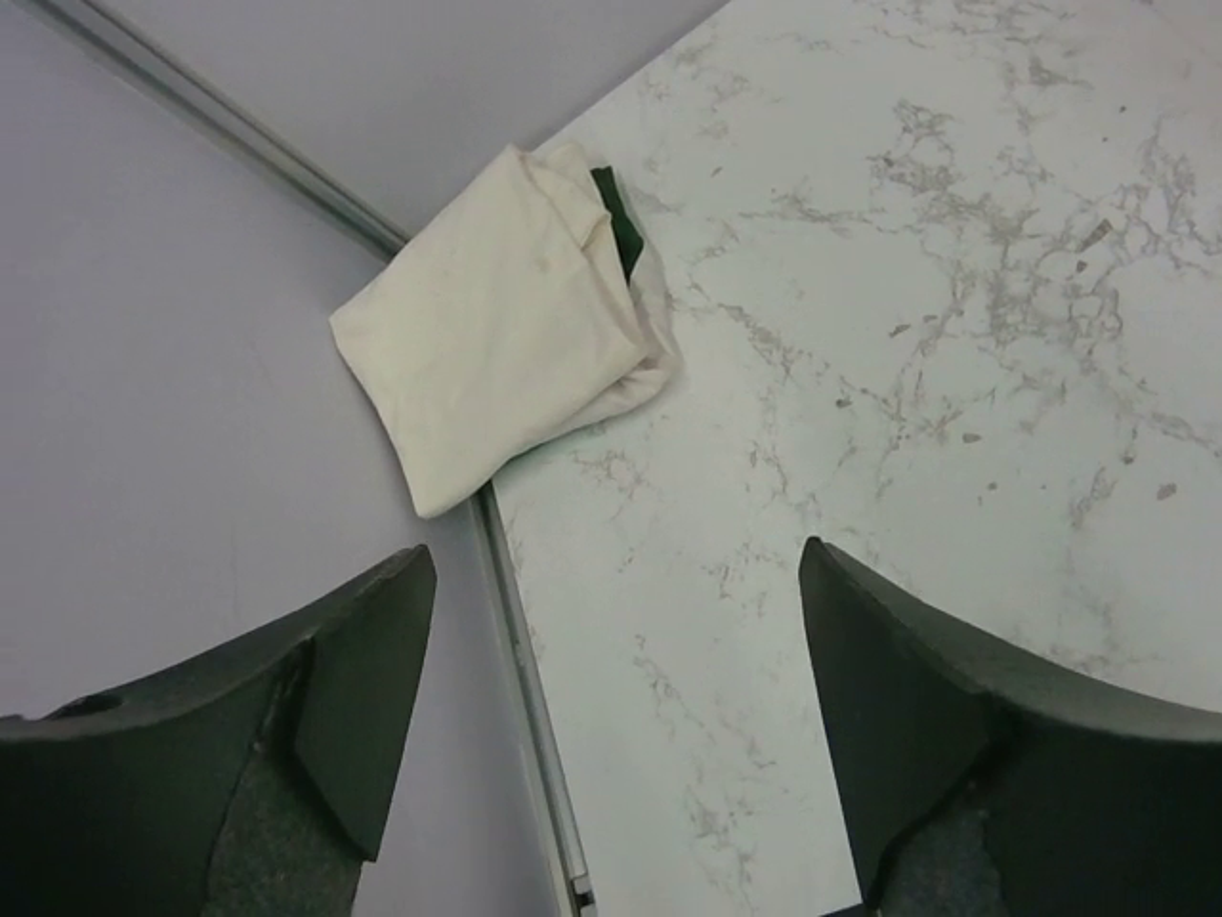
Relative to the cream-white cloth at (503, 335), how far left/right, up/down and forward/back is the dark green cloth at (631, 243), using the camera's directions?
4.0 inches to the right, 3.1 inches up, 0.7 inches forward
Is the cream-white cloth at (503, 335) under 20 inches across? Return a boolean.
true
